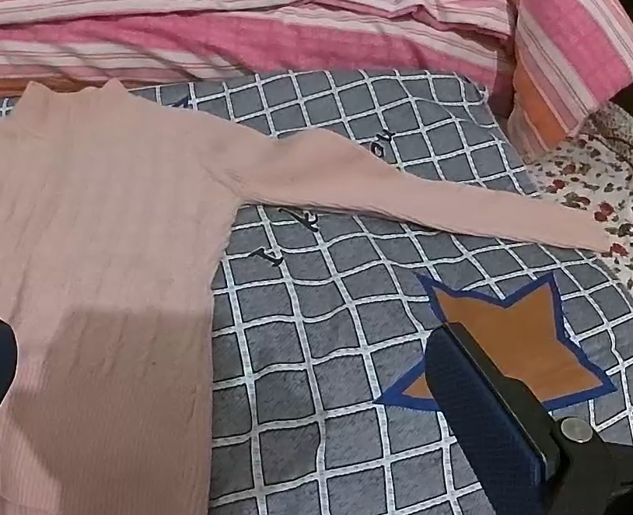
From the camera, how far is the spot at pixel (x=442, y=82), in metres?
The distance from the camera to the spot at pixel (x=442, y=82) is 0.57 m.
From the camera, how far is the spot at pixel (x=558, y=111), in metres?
The distance from the camera to the spot at pixel (x=558, y=111) is 0.51 m.
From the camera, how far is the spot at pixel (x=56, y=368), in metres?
The distance from the camera to the spot at pixel (x=56, y=368) is 0.28 m.
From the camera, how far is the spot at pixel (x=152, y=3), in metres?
The distance from the camera to the spot at pixel (x=152, y=3) is 0.51 m.
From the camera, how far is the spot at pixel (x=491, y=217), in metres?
The distance from the camera to the spot at pixel (x=491, y=217) is 0.46 m.
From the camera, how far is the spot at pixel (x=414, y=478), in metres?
The distance from the camera to the spot at pixel (x=414, y=478) is 0.28 m.
